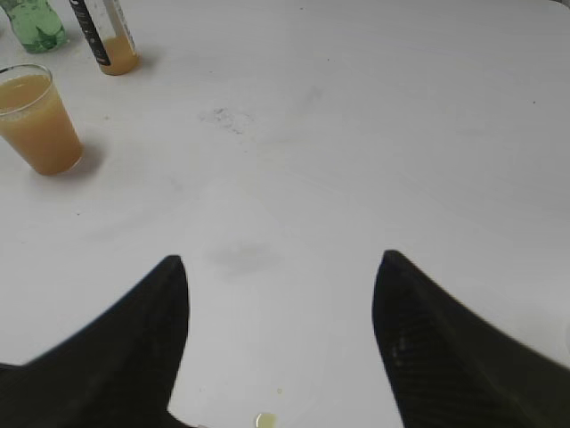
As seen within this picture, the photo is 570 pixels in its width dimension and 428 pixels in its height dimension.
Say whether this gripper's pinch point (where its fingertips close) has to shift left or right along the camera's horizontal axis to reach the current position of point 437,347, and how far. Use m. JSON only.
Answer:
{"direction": "right", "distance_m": 0.030}

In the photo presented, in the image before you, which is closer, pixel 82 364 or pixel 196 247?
pixel 82 364

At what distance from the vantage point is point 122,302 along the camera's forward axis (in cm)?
9.0

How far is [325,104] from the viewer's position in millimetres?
496

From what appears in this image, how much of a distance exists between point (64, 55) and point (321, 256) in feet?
1.456

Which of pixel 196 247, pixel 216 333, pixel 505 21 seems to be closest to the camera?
pixel 216 333

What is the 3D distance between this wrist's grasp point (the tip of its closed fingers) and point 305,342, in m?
0.233

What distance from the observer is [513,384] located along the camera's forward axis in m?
0.065

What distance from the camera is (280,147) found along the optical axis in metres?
0.460

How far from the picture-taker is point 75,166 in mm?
458

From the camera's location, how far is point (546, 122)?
0.462 m

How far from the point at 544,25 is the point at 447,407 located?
62.3cm

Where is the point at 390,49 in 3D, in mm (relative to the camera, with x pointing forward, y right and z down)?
(549, 129, -185)

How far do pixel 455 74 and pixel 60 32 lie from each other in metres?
0.507

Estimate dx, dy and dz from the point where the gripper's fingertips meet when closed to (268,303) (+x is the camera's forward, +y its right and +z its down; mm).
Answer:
(236, -14, 61)

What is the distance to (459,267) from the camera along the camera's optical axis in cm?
36.9

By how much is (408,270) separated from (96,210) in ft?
1.247

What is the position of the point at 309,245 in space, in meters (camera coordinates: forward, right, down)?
(0.388, 0.020, 0.043)

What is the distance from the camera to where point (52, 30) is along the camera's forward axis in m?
0.572

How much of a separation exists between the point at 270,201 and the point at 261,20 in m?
0.308

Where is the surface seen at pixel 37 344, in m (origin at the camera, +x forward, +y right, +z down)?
(0.347, -0.196, 0.116)

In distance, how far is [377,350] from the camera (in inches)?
13.02

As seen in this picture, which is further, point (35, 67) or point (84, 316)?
point (35, 67)

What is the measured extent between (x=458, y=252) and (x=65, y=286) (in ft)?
1.107

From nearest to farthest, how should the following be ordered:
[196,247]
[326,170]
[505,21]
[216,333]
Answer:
[216,333]
[196,247]
[326,170]
[505,21]

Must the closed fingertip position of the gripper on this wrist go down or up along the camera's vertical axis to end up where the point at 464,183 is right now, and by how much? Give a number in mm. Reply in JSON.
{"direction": "up", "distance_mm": 39}

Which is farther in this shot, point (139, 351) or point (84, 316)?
point (84, 316)
